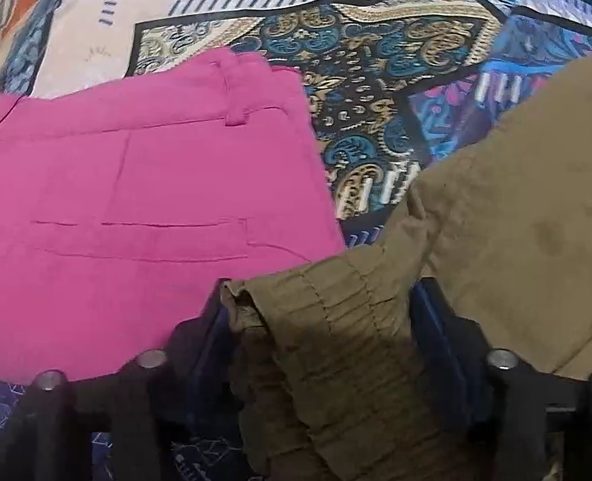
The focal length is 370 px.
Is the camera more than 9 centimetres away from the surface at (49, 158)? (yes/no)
yes
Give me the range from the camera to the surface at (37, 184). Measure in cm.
14.1 centimetres
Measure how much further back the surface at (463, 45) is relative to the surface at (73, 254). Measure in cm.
2.7 centimetres
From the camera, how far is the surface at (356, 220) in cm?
15.0 centimetres
